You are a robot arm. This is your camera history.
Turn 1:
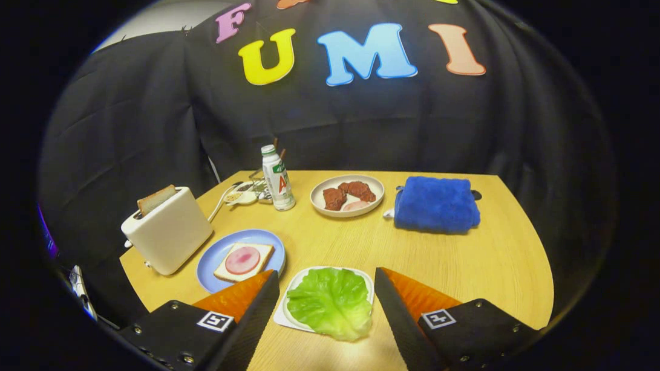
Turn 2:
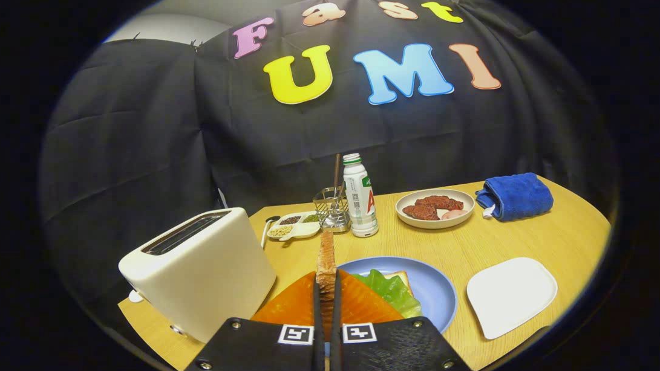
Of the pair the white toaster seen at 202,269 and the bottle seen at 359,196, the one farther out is the bottle.
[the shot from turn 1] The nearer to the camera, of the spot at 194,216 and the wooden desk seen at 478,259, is the wooden desk seen at 478,259.
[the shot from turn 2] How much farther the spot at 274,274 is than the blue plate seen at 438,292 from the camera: 10.5 centimetres.
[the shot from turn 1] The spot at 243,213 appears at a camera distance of 55.2 centimetres.
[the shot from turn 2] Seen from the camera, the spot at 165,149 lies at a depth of 63.5 centimetres.
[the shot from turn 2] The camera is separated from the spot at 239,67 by 73.0 centimetres.
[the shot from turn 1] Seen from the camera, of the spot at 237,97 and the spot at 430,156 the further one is the spot at 237,97.
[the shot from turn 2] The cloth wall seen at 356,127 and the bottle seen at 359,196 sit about 42.5 centimetres from each other.
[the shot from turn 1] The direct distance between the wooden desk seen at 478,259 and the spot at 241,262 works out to 44.9 centimetres.
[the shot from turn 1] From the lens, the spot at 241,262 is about 31.8 centimetres away.
